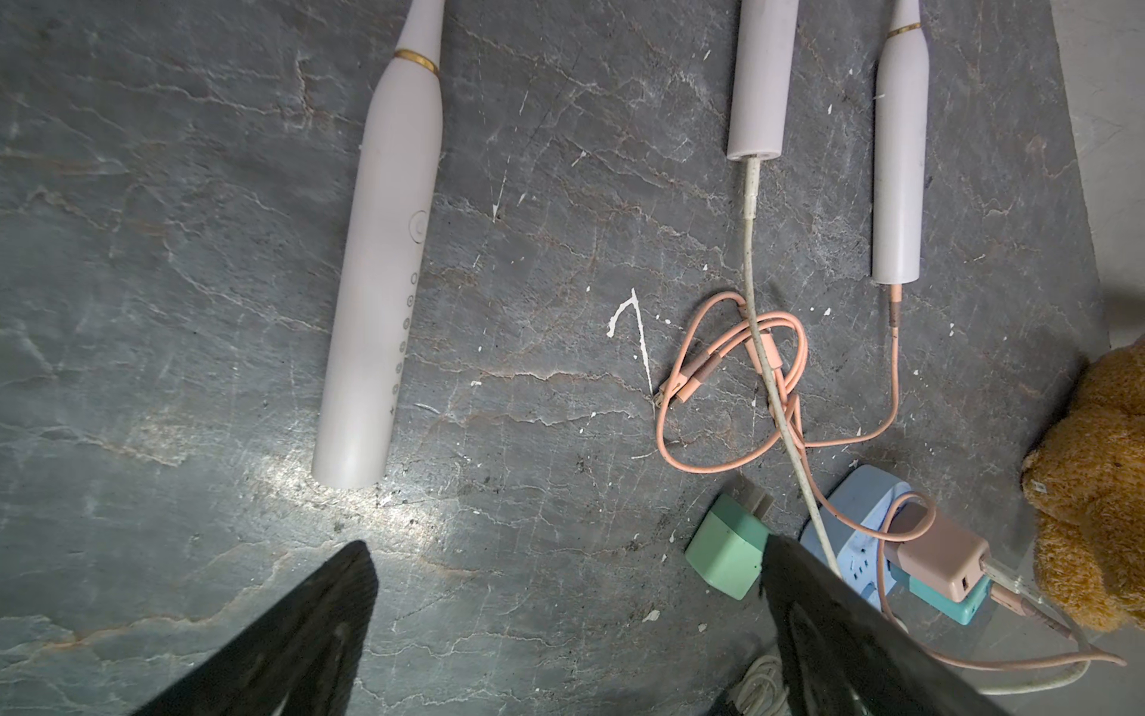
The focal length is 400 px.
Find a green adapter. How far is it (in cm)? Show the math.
Pixel: (725, 548)
Edge pixels: (708, 584), (751, 513)
Apparent size = sqrt((751 - 708)**2 + (584 - 513)**2) = 83 px
Actual size ~ 4.6 cm
Distance from the camera = focal length * actual size / apparent size = 400 * 4.6 / 83 = 22.2 cm
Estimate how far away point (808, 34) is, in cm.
21.4
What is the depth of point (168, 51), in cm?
11.7
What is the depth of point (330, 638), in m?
0.078
